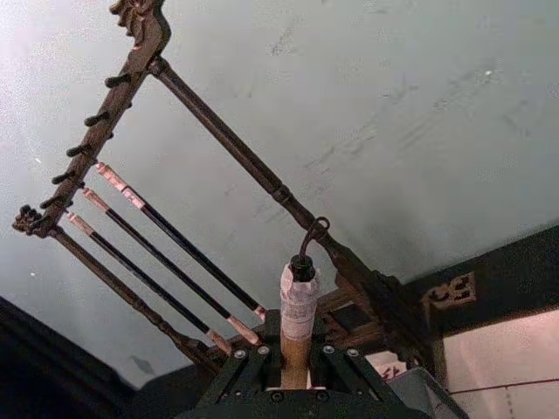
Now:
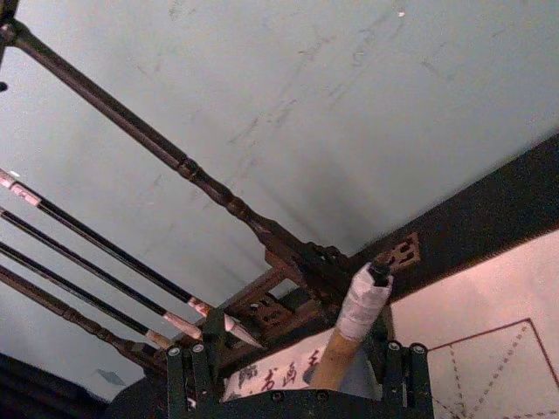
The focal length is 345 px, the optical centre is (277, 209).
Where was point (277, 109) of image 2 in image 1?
[354, 142]
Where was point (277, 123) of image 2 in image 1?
[352, 155]
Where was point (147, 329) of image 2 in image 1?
[208, 328]
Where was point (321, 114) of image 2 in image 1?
[396, 152]
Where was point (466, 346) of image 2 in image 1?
[524, 392]
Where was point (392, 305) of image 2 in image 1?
[445, 339]
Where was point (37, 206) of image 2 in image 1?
[141, 209]
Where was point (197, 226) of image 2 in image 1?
[257, 237]
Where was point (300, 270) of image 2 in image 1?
[367, 295]
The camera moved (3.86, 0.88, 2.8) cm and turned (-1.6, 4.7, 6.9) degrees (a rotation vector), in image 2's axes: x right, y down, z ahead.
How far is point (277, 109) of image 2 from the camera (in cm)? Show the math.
Same point in image 1: (354, 142)
Lens distortion: small
Without the rotation = (354, 142) rotated by (1.6, -4.7, -6.9) degrees = (316, 126)
Parallax in x = 316 - 277 = 39 px
Pixels from centre = 316 - 277 = 39 px
Depth = (focal length · move right - pixels from centre · move ahead) / parallax = (345 · 3.86 - 39 · 2.8) / 39 = (1331.7 - 109.2) / 39 = 1222.5 / 39 = 31.3 cm
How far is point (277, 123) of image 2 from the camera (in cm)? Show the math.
Same point in image 1: (352, 155)
Lens distortion: small
Without the rotation = (352, 155) rotated by (1.6, -4.7, -6.9) degrees = (316, 139)
Parallax in x = 316 - 277 = 39 px
Pixels from centre = 316 - 277 = 39 px
Depth = (focal length · move right - pixels from centre · move ahead) / parallax = (345 · 3.86 - 39 · 2.8) / 39 = (1331.7 - 109.2) / 39 = 1222.5 / 39 = 31.3 cm
